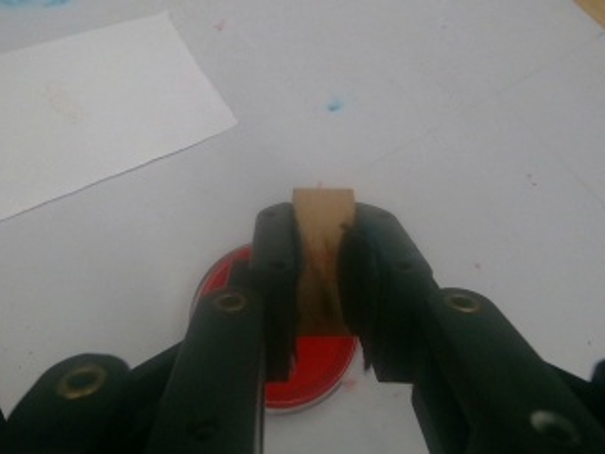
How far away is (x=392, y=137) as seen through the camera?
10.44 inches

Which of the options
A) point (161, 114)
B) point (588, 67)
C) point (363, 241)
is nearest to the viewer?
point (363, 241)

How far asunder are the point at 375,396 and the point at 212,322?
156 mm

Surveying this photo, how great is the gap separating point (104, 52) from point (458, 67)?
243 millimetres

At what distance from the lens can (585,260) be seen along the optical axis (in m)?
0.258

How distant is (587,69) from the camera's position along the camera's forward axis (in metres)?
0.333

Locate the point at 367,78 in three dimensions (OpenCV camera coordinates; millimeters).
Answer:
(44, -101, 282)

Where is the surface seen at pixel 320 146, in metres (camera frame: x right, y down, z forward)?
(0.011, -0.049, 0.251)

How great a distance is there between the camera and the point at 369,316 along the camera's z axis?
0.272 ft

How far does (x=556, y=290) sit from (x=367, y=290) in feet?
0.692

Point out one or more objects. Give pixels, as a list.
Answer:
- small tan wooden block (322, 227)

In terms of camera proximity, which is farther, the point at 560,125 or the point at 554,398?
the point at 560,125

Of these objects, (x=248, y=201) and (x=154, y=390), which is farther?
(x=248, y=201)

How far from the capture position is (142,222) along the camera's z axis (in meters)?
0.209

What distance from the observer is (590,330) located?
239mm

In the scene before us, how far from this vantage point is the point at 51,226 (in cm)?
19.9

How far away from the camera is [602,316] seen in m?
0.244
